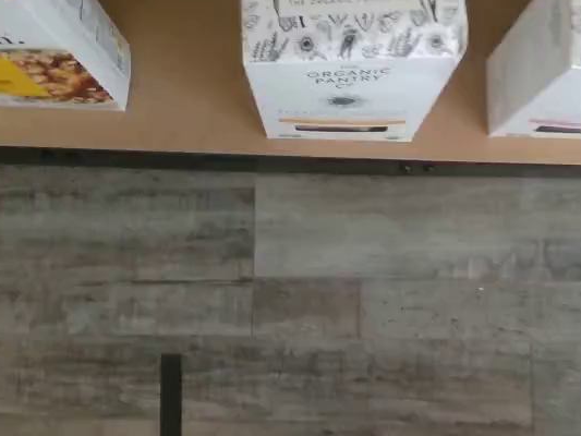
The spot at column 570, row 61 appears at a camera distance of 35.8 cm.
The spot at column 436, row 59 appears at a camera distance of 36.1 cm.
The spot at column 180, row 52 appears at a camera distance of 55.3 cm.
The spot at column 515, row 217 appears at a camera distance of 59.7 cm.
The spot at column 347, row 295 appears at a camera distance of 59.4 cm.
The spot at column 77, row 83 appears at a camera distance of 47.6 cm.
